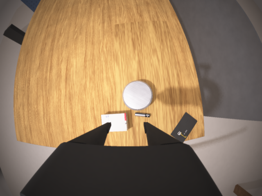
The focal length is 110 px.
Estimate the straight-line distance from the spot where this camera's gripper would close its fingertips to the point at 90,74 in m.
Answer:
0.268

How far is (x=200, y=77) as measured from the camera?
78.1 cm

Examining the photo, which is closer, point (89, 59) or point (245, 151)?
point (89, 59)

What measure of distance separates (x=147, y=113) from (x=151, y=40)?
246mm

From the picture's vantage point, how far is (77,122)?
0.359m

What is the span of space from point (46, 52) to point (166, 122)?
1.910ft

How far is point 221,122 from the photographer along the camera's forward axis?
1.063m

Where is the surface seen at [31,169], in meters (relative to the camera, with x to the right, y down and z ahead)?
(-1.816, 1.314, 1.234)

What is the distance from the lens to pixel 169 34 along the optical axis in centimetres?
35.7

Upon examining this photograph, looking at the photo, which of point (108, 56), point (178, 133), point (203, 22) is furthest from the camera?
point (203, 22)

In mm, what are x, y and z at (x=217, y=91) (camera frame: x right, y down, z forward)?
(550, -43, 585)

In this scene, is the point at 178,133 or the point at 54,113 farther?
the point at 54,113

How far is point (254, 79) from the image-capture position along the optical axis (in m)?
0.277

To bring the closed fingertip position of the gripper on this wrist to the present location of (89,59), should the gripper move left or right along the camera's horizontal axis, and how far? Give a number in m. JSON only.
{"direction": "left", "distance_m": 0.144}

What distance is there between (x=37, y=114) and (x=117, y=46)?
0.441 metres

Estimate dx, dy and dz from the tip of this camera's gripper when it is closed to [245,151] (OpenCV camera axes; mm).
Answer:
(1729, 762, 788)

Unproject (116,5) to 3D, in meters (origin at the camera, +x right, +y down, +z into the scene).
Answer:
(-0.063, -0.415, 0.394)

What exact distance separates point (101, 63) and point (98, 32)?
0.461 ft

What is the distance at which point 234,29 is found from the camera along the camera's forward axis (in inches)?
12.31

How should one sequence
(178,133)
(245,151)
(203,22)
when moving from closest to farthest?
(178,133)
(203,22)
(245,151)

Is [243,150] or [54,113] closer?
[54,113]

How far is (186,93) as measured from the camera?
33.5cm

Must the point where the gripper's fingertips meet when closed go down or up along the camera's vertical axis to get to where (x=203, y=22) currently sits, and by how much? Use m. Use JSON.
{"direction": "up", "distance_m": 0.551}

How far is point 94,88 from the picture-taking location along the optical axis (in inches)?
14.31

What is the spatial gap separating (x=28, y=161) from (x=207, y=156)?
281.4 cm

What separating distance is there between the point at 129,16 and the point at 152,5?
0.120 meters

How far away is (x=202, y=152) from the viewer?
105.6cm
